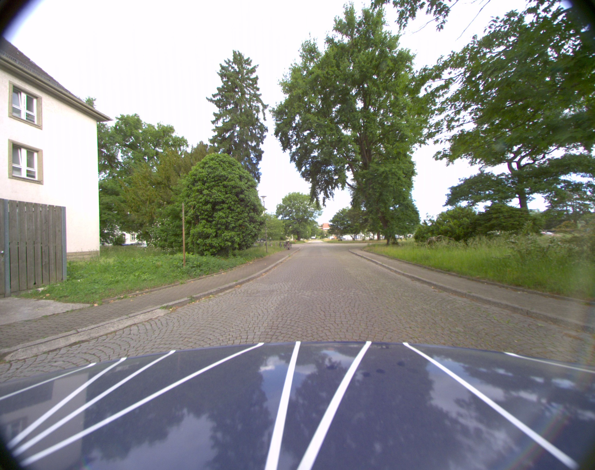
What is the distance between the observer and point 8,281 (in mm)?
5398

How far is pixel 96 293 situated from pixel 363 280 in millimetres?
8441

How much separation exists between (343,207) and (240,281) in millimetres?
64154

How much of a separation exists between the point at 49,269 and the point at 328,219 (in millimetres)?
67362

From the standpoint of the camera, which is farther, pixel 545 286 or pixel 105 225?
pixel 105 225

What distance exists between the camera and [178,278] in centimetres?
773

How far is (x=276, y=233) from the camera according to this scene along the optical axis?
181 ft

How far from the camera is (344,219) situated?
66.3 metres

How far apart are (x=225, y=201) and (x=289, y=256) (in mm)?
8120

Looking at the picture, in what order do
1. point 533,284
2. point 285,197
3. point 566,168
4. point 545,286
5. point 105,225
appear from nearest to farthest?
1. point 545,286
2. point 533,284
3. point 566,168
4. point 105,225
5. point 285,197

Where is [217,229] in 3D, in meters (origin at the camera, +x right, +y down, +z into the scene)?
(-4.80, -0.46, 12.41)

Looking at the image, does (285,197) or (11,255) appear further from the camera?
(285,197)

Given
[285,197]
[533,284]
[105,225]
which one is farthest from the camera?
[285,197]

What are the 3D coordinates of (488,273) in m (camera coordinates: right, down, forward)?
(6.41, 1.21, 7.05)

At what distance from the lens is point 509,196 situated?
16.6 metres

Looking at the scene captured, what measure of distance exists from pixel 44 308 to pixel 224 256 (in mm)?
8237

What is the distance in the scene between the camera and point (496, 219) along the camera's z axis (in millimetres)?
14217

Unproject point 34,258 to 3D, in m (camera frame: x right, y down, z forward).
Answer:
(-7.49, 0.60, 5.93)

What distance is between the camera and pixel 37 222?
6012mm

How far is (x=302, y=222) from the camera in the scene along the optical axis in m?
68.7

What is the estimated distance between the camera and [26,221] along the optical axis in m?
5.77

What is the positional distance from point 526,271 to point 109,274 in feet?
44.4

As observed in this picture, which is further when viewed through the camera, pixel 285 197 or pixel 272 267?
pixel 285 197
